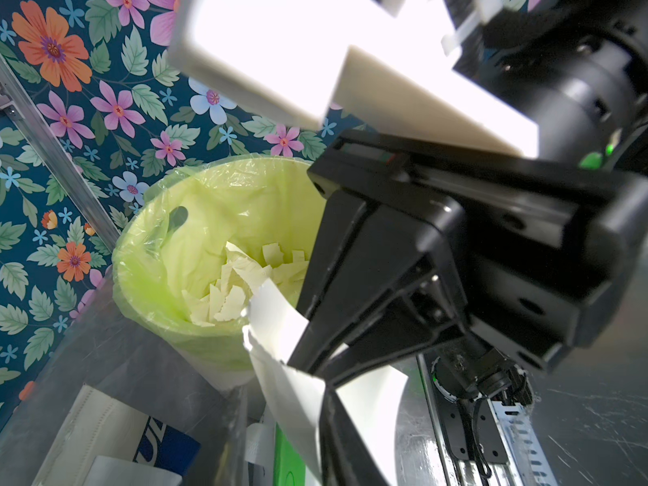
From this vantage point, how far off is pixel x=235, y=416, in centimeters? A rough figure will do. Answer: 7 centimeters
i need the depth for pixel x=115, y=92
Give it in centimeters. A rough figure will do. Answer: 44 centimeters
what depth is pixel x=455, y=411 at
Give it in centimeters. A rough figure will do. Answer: 43 centimeters
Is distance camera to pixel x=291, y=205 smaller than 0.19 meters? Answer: no
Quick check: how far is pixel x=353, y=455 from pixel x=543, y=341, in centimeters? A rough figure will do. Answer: 7 centimeters
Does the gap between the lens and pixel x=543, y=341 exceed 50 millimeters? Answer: yes
